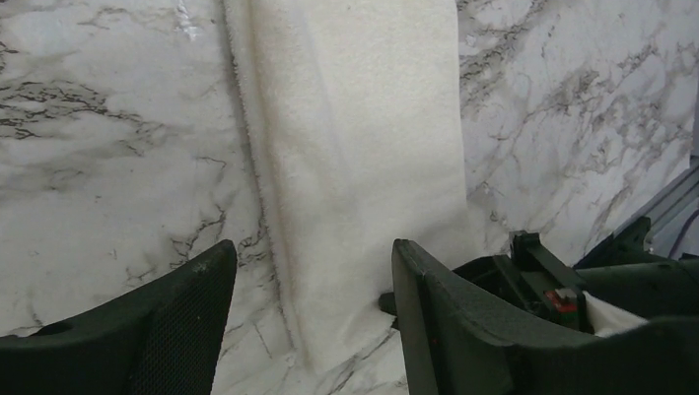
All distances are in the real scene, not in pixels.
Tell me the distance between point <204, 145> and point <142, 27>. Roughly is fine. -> Estimated: 6cm.
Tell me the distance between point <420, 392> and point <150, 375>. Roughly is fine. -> Estimated: 7cm.
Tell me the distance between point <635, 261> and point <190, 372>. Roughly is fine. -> Estimated: 57cm.
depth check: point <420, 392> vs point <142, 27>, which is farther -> It's point <142, 27>.
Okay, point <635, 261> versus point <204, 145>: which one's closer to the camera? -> I'd say point <204, 145>.
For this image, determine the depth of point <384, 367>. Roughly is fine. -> Approximately 33cm.
